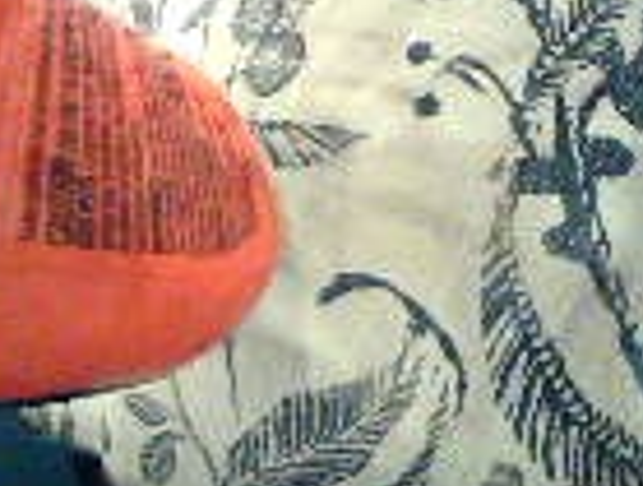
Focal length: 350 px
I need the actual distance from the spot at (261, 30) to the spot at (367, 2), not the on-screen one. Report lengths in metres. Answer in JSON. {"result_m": 0.034}
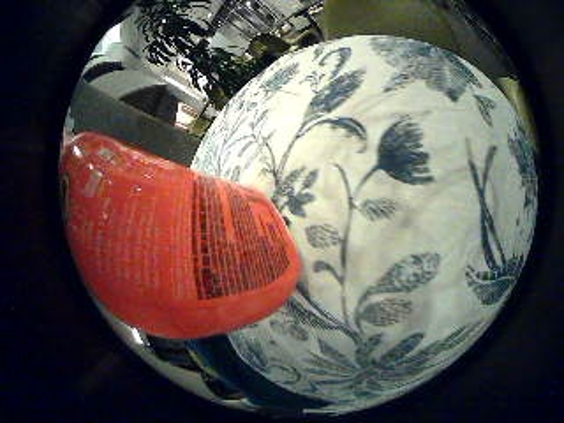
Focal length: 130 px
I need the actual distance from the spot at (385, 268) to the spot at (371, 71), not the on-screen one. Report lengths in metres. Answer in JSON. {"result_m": 0.136}
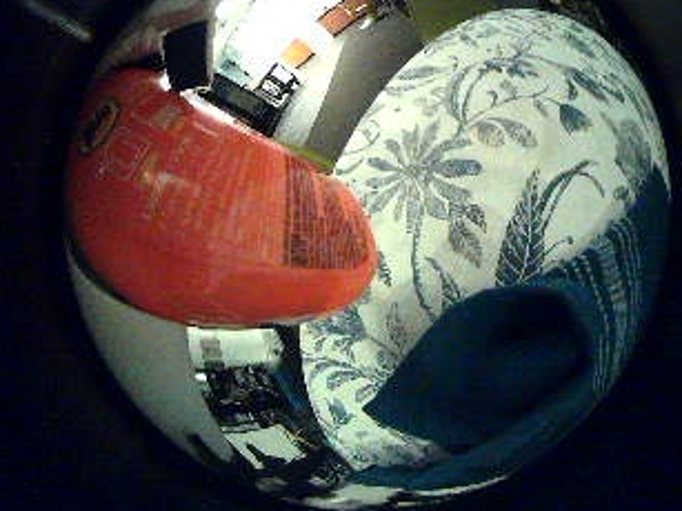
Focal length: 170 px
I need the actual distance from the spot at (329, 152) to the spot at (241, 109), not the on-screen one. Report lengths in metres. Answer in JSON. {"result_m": 2.483}
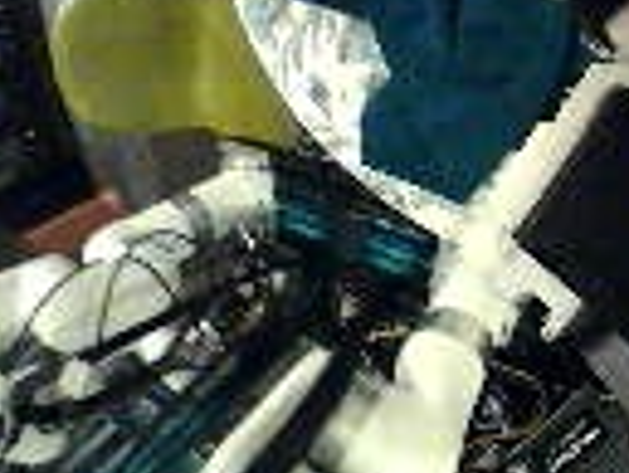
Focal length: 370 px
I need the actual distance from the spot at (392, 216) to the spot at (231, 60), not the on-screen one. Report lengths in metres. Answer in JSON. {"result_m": 0.712}
